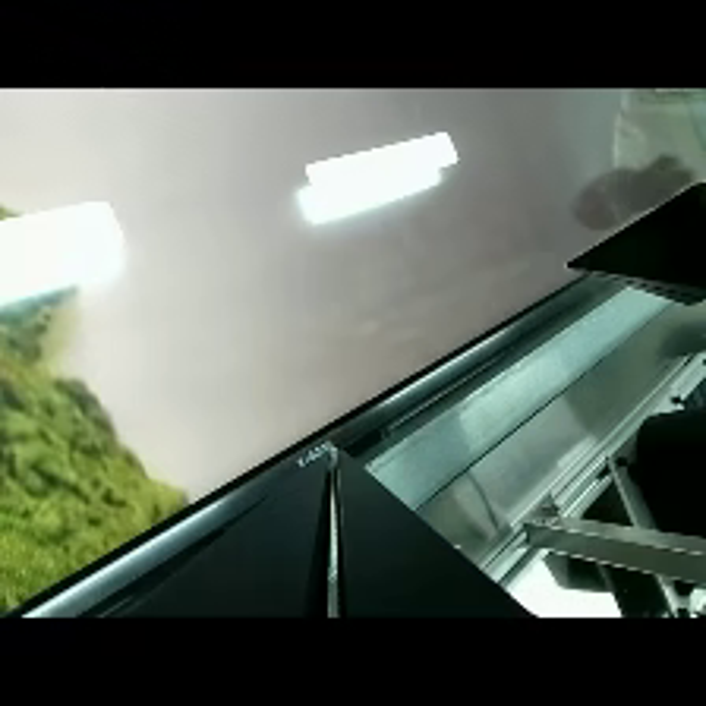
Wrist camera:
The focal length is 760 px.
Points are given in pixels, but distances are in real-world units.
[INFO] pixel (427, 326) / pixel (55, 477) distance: 266 mm.
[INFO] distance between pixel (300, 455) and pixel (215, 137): 174 mm.
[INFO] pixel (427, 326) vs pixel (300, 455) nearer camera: Pixel (300, 455).
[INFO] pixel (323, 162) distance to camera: 454 mm.
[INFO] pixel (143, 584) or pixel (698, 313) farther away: Pixel (698, 313).
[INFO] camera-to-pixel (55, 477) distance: 307 mm.
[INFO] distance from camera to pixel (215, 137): 401 mm.
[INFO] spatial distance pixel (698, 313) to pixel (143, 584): 664 mm.
